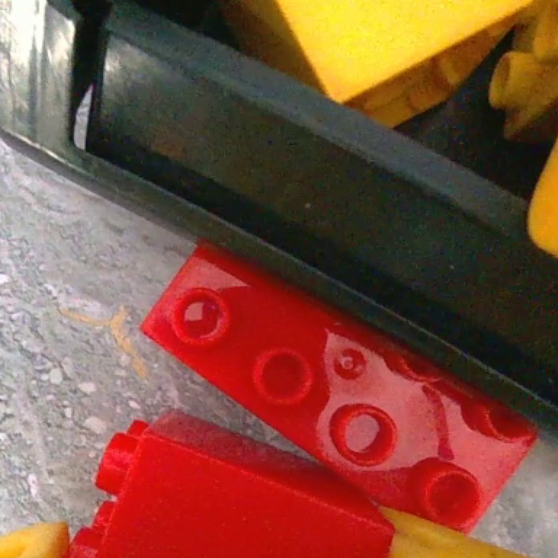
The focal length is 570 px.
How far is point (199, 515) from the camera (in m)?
0.077
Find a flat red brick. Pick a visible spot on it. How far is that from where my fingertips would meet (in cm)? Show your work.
Where the fingertips would meet: at (216, 548), depth ~ 9.3 cm
Flat red brick: at (339, 384), depth ~ 8.8 cm
Ahead = object depth - fingertip depth = 8.8 - 9.3 = -0.5 cm
Right of the fingertips ~ 1.9 cm
Down from the fingertips ~ -2.7 cm
Straight-line distance = sqrt(ahead**2 + right**2 + down**2) = sqrt((-0.5)**2 + 1.9**2 + (-2.7)**2) = 3.3 cm
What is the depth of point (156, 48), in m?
0.070
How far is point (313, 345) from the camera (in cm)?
8.9
